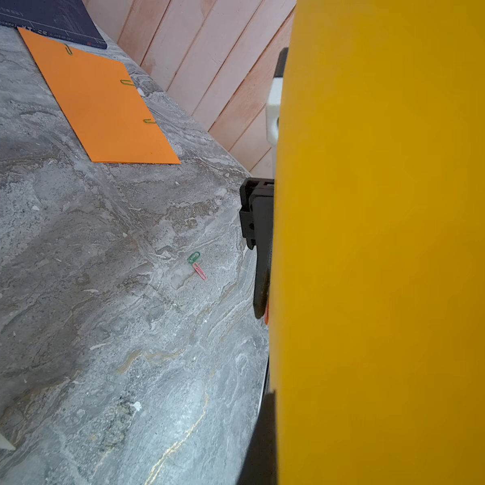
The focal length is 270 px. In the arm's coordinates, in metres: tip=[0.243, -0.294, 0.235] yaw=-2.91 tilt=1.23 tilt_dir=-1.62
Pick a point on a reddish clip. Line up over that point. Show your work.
Reddish clip: at (200, 271)
Spot straight below the gripper: (121, 444)
Error right in the image ≈ 0.042 m
Error up in the image ≈ 0.186 m
Image right, in the arm's axes = (cos(yaw), sin(yaw)) = (cos(-2.91), sin(-2.91)) = (-0.973, -0.230)
Image up, in the arm's axes = (-sin(yaw), cos(yaw)) = (0.230, -0.973)
Move = error right * image right + error up * image up = 0.042 * (-0.973, -0.230) + 0.186 * (0.230, -0.973) = (0.002, -0.191) m
Goal = tip + move = (0.243, -0.294) + (0.002, -0.191) = (0.245, -0.485) m
Length of the move = sqrt(0.002^2 + (-0.191)^2) = 0.191 m
Lined up already (within 0.02 m)? 0.191 >= 0.02, so no
